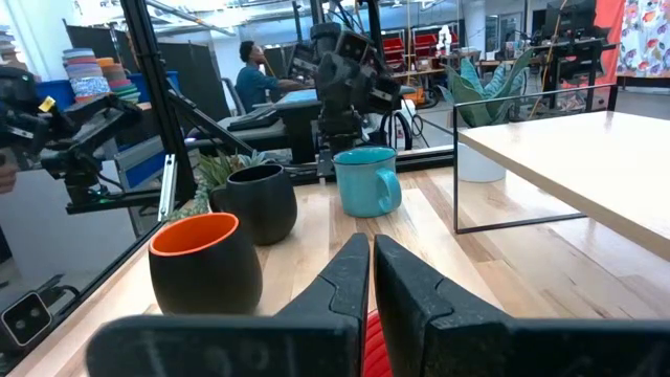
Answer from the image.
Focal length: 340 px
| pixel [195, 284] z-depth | 12 inches |
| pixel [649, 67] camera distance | 130 inches |
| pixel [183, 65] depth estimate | 132 inches |
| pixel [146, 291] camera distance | 17 inches |
